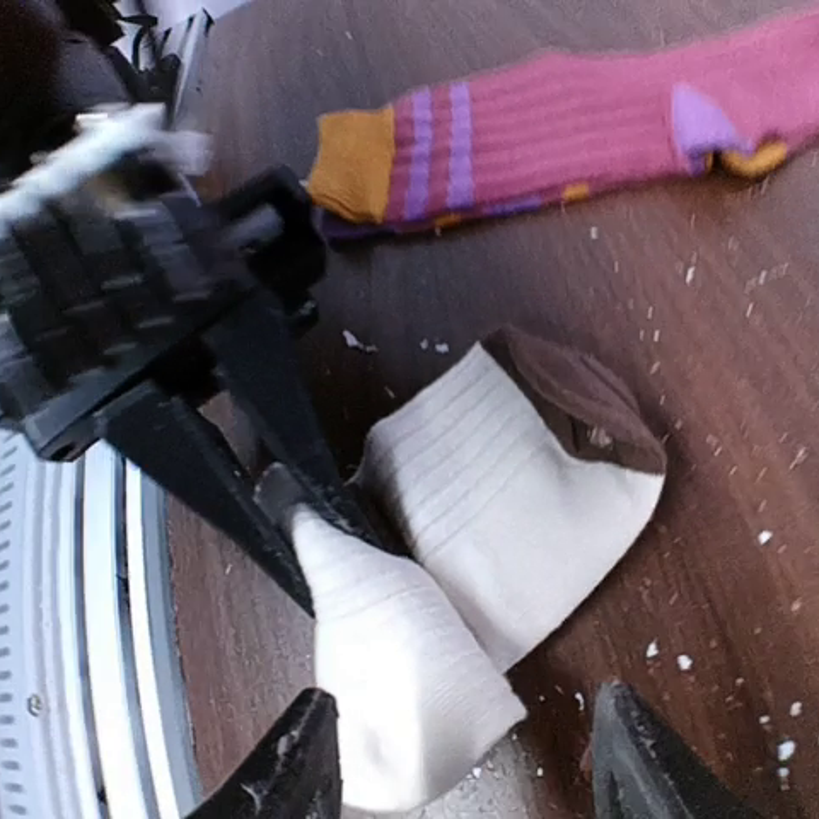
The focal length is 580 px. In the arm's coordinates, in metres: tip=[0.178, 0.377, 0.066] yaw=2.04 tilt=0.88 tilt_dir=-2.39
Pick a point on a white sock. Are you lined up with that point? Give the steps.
White sock: at (427, 703)
Spot straight below the gripper: (507, 704)
Offset right in the image ≈ -0.016 m
Offset up in the image ≈ 0.000 m
Image right, in the arm's axes = (cos(yaw), sin(yaw)) = (cos(2.04), sin(2.04)) = (-0.452, 0.892)
Image up, in the arm's axes = (-sin(yaw), cos(yaw)) = (-0.892, -0.452)
Move = offset right × image right + offset up × image up = -0.016 × (-0.452, 0.892) + 0.000 × (-0.892, -0.452) = (0.007, -0.014) m
Target = tip + move = (0.178, 0.377) + (0.007, -0.014) = (0.185, 0.363) m
Distance to move = √(0.007² + (-0.014)²) = 0.016 m
Lined up (within 0.02 m)? 0.016 < 0.02, so yes
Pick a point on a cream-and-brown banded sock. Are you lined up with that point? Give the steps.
Cream-and-brown banded sock: at (519, 473)
Spot straight below the gripper: (507, 704)
Offset right in the image ≈ -0.001 m
Offset up in the image ≈ 0.061 m
Image right, in the arm's axes = (cos(yaw), sin(yaw)) = (cos(2.04), sin(2.04)) = (-0.452, 0.892)
Image up, in the arm's axes = (-sin(yaw), cos(yaw)) = (-0.892, -0.452)
Move = offset right × image right + offset up × image up = -0.001 × (-0.452, 0.892) + 0.061 × (-0.892, -0.452) = (-0.054, -0.028) m
Target = tip + move = (0.178, 0.377) + (-0.054, -0.028) = (0.124, 0.349) m
Distance to move = √((-0.054)² + (-0.028)²) = 0.061 m
Lined up (within 0.02 m)? 0.061 ≥ 0.02, so no
